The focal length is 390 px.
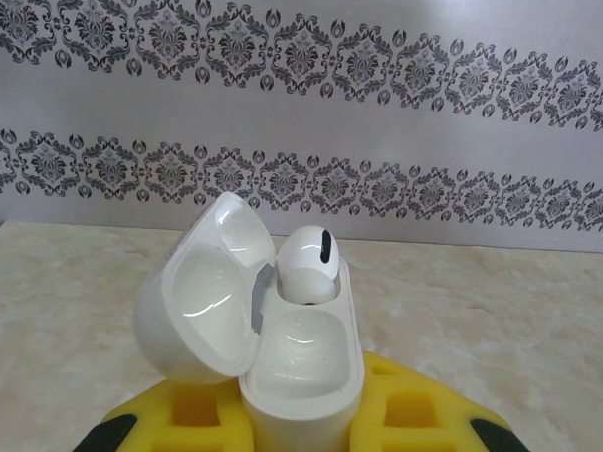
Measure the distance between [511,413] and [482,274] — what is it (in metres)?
0.189

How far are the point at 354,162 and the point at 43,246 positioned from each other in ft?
1.112

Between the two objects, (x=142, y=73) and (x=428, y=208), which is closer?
(x=142, y=73)

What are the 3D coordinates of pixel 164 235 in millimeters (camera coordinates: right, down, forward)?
(-155, 11, 442)

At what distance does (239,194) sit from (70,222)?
0.627ft

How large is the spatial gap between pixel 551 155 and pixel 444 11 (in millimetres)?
225

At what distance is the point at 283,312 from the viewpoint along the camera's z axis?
0.260 feet

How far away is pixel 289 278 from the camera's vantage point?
0.088m

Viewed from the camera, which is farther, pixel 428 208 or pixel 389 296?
pixel 428 208

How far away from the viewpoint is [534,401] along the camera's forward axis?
327mm

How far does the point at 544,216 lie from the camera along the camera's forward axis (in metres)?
0.512

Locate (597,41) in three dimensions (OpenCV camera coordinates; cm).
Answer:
(29.9, -18.6, 39.6)

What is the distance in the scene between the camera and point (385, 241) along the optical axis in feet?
1.644

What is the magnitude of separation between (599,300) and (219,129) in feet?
1.578

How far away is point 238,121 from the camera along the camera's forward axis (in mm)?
395

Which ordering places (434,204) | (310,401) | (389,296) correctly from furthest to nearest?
(434,204)
(389,296)
(310,401)

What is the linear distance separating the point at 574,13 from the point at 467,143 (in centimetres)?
15.0

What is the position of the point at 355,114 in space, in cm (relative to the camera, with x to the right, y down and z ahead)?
(5.6, -11.4, 40.6)

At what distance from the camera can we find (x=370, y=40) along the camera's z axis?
36.9 centimetres

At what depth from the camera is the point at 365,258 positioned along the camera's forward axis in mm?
462

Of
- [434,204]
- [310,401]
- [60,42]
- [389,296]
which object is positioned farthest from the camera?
[434,204]

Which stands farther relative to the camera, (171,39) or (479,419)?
(171,39)

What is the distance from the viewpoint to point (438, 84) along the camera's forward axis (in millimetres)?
399
